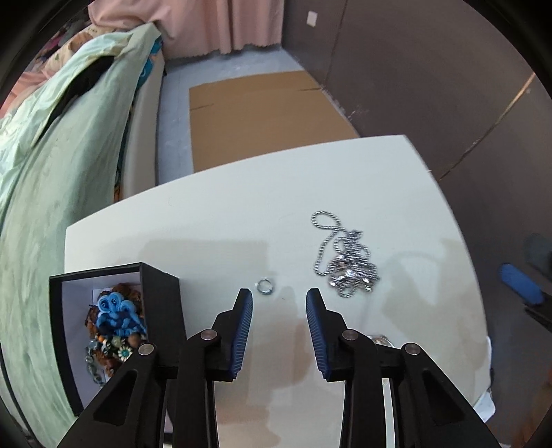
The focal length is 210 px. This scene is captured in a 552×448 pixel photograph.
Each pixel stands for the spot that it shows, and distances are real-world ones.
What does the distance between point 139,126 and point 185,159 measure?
263mm

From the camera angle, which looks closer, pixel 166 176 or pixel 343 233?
pixel 343 233

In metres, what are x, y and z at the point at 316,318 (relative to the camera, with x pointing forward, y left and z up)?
(0.088, -0.017, -0.035)

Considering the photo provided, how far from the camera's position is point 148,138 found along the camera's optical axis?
1.760 feet

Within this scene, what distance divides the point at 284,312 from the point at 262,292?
0.022m

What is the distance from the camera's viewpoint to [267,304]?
0.153m

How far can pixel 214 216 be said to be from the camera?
172mm

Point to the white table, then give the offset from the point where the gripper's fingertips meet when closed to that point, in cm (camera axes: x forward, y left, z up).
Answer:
[241,214], offset (4.4, 3.0, 5.6)

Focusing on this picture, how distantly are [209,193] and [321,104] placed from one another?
3.062 feet

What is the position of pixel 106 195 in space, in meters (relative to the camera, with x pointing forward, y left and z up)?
(0.274, 0.295, 0.075)

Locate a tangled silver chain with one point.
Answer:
(348,261)

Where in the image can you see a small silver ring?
(264,286)

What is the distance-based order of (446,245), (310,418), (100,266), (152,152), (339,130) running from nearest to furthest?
(310,418), (100,266), (446,245), (152,152), (339,130)

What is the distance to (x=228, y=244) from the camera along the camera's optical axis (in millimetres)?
166

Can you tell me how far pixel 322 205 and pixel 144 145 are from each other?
0.587 m

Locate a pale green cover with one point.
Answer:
(51, 206)

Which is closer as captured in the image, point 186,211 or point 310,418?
point 310,418

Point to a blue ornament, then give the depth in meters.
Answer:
(117,314), 0.111 meters

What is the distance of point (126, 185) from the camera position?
14.57 inches

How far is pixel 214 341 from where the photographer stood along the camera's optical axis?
0.069 metres

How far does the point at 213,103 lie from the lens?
2.715 feet

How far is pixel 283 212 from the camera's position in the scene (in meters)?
0.176

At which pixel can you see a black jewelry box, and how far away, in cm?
(165, 303), 11.8 cm
